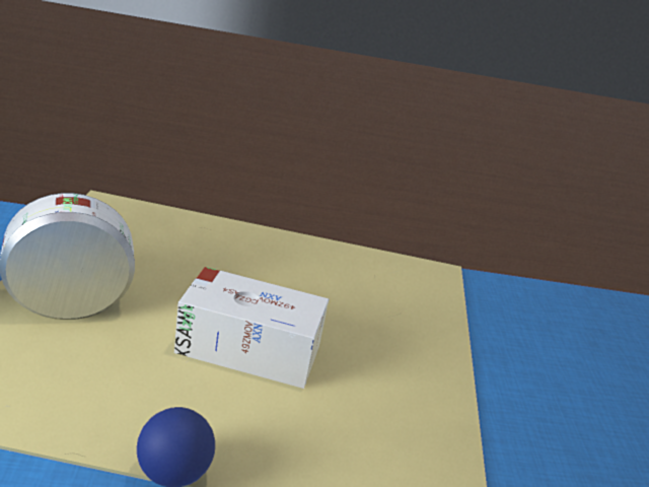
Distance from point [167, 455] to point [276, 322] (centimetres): 12.4
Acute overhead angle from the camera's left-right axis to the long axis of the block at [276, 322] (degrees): 12
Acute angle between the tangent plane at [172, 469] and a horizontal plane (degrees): 77
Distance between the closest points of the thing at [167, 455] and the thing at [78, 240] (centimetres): 12.3
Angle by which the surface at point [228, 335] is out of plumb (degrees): 0
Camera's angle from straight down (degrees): 61
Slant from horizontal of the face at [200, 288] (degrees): 0
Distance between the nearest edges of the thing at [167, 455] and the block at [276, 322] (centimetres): 7.6
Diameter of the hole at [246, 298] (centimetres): 1.7
